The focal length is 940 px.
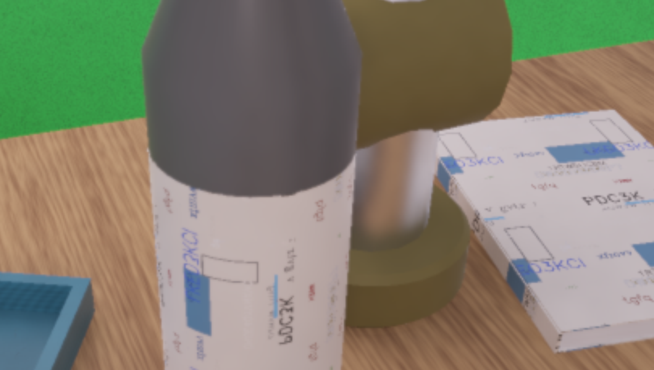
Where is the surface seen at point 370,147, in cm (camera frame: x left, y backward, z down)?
(-2.1, -45.6, -1.8)

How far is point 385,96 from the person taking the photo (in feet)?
1.388

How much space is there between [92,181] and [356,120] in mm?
312

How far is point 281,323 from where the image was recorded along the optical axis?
346 mm

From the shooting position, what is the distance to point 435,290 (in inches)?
19.12

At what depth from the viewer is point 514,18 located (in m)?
2.846

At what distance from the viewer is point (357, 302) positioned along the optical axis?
1.559 feet

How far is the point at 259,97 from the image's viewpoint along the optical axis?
296 millimetres

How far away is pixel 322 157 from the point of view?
31.7 centimetres

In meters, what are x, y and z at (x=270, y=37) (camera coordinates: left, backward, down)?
(0.017, -0.294, -0.045)

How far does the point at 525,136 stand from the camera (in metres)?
0.645

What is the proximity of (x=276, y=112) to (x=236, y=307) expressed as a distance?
0.264 ft
